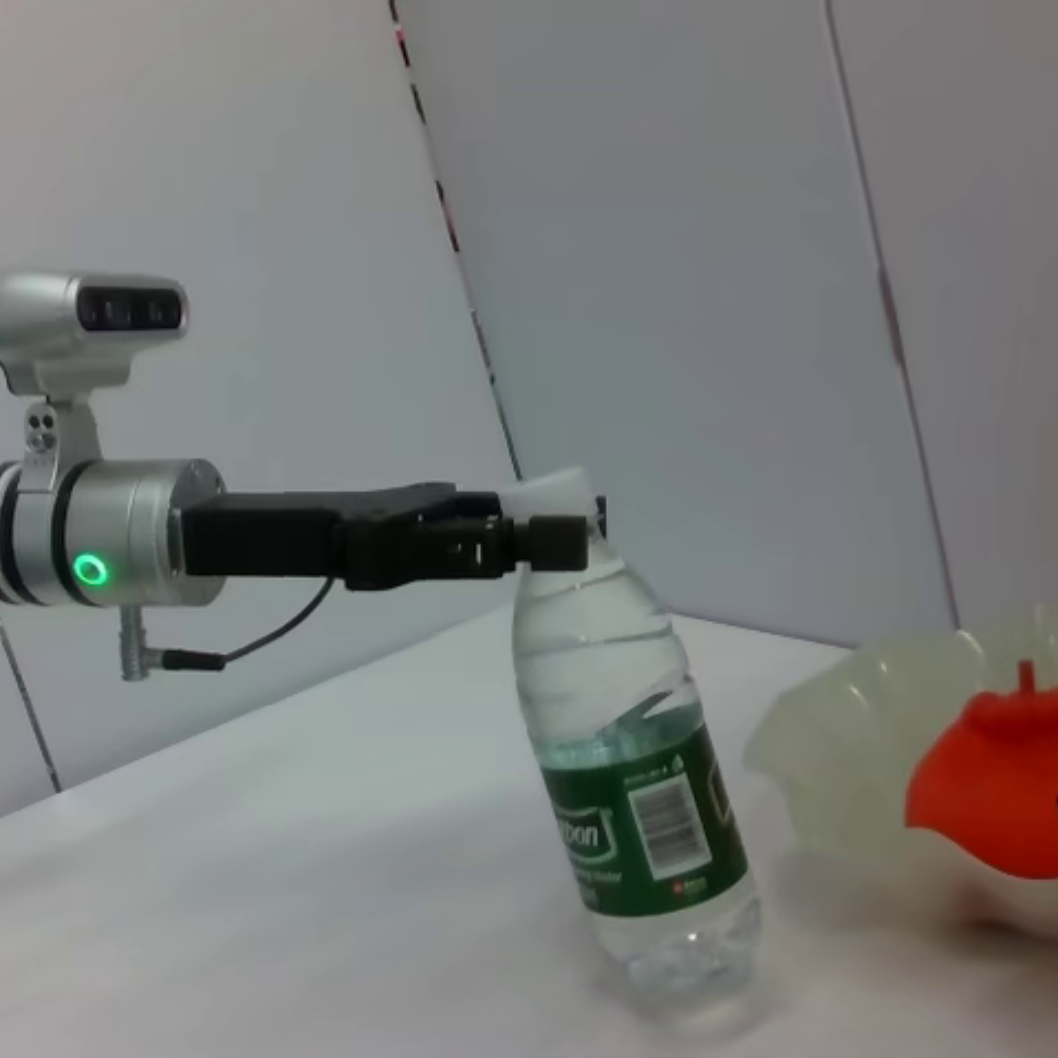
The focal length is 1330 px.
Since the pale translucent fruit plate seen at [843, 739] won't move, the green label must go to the right in the image to meet it.
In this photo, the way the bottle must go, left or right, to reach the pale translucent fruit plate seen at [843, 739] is right.
